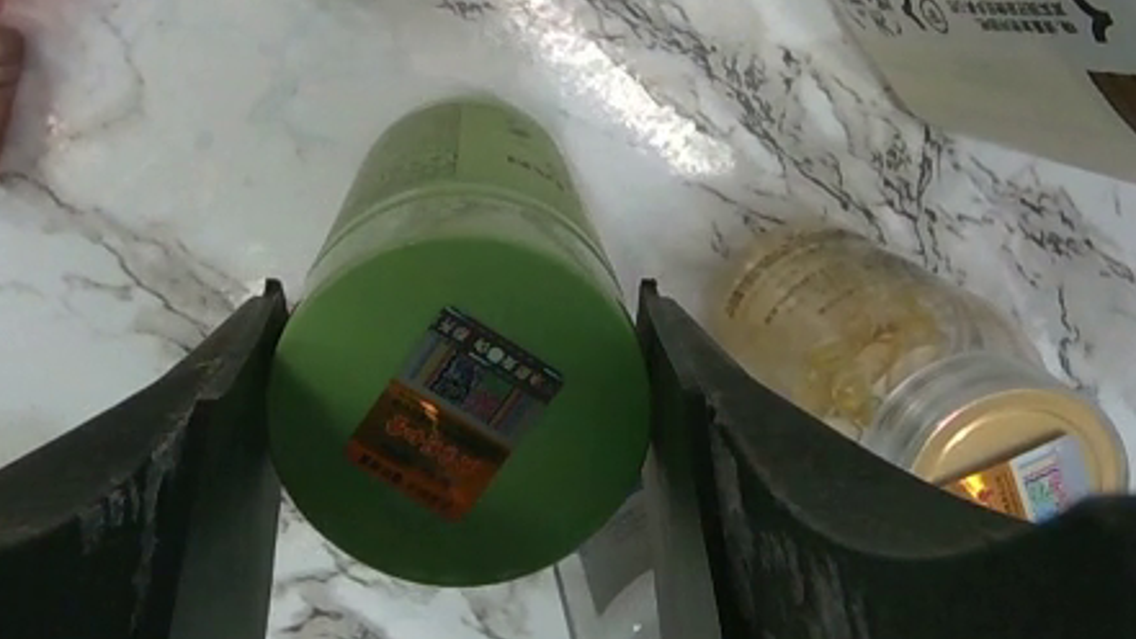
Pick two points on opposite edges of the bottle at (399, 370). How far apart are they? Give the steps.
Physical size ≈ 4.7 cm
Opposite edges: (271, 420), (617, 285)
Apparent size = √((617 - 271)² + (420 - 285)²) = 371 px
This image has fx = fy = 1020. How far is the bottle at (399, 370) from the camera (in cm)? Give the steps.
Distance = focal length × physical size / apparent size = 1020 × 4.7 / 371 = 12.9 cm
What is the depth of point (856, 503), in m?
0.074
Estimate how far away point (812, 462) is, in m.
0.085
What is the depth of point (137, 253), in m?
0.234
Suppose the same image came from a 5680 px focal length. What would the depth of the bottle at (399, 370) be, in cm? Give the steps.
Distance = focal length × physical size / apparent size = 5680 × 4.7 / 371 = 72.0 cm
